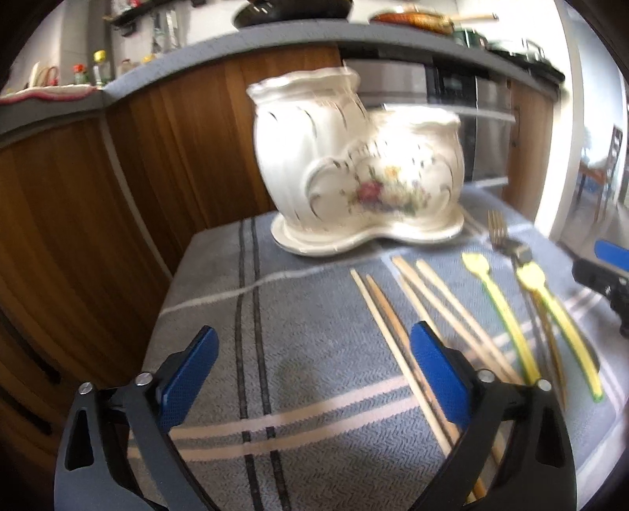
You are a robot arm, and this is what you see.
please estimate depth for the gold fork located at (499, 232)
In cm, please.
Answer: 20.0 cm
please estimate depth for the cream two-pot ceramic holder located at (354, 168)
In cm, please.
Answer: 15.6 cm
please estimate depth for the grey striped cloth located at (298, 342)
In cm, please.
Answer: 15.3 cm
